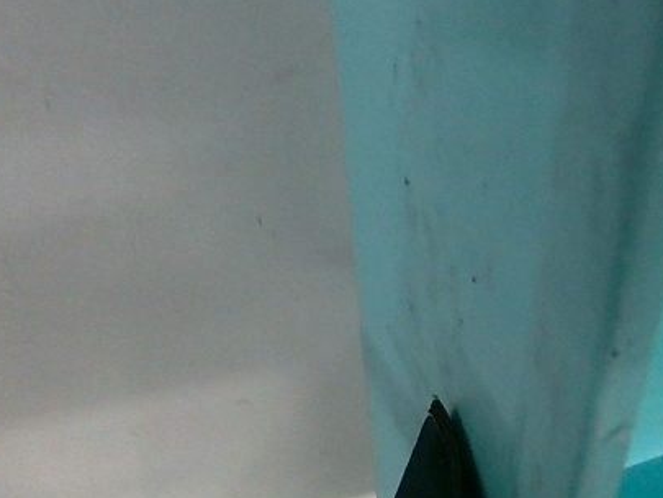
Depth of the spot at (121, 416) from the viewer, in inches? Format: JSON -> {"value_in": 8.6}
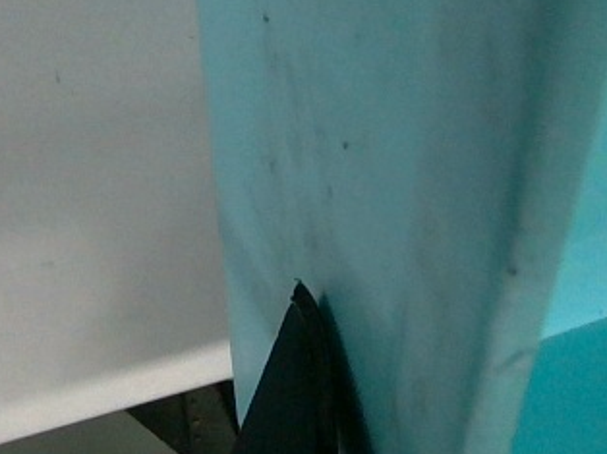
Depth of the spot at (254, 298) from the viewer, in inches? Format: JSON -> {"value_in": 5.1}
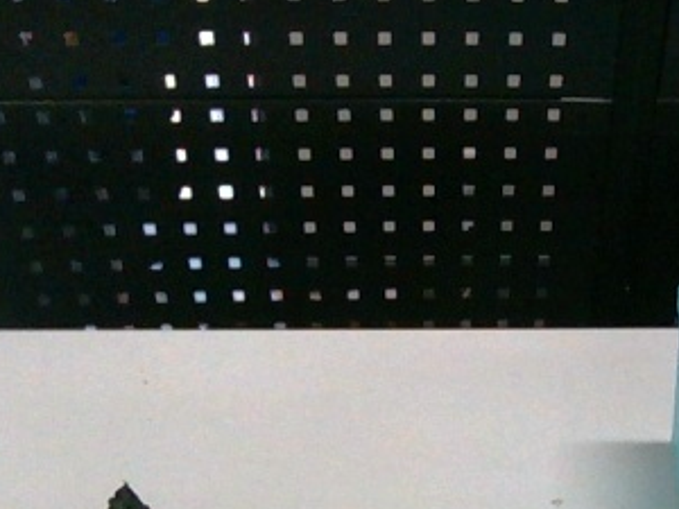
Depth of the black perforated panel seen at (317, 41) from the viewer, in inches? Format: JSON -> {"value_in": 31.0}
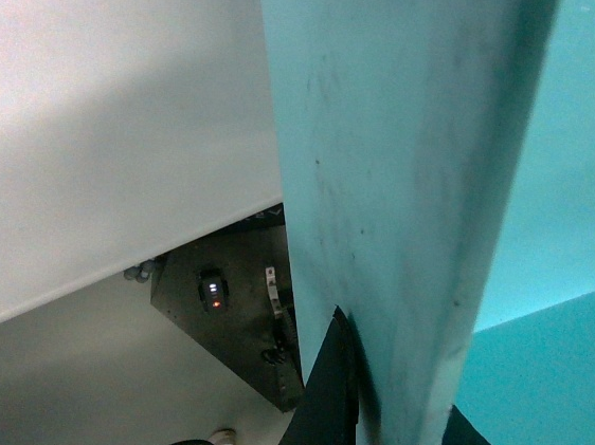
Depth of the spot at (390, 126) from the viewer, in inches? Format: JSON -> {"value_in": 2.4}
